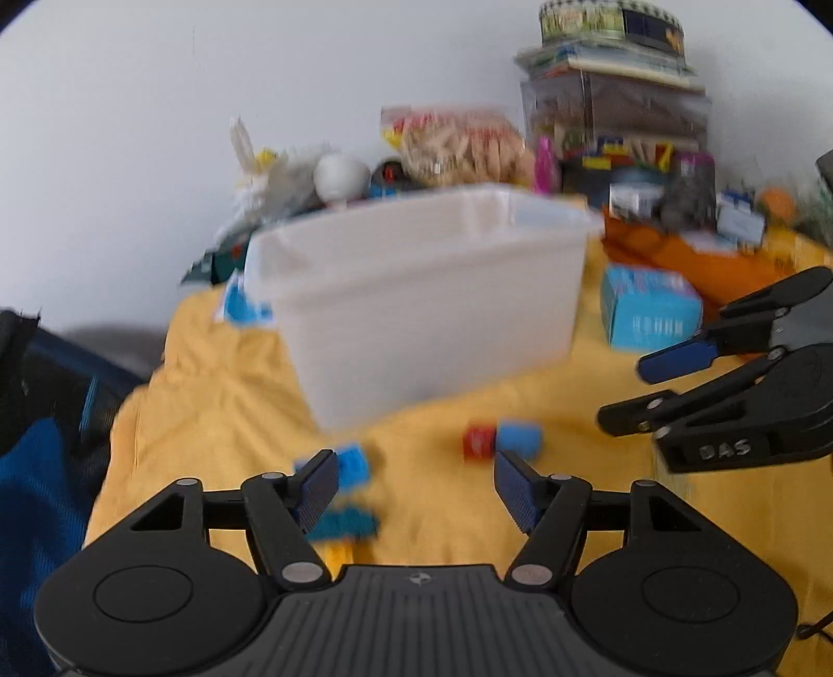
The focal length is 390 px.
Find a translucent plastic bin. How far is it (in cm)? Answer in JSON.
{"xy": [400, 302], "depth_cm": 24.0}
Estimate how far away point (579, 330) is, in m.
0.376
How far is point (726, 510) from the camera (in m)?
0.182
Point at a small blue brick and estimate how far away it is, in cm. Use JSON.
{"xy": [521, 438], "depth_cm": 25.2}
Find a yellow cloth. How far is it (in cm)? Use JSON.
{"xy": [224, 414], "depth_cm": 29.9}
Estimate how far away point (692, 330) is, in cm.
30.9
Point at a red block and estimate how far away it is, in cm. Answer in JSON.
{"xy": [478, 438], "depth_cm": 25.5}
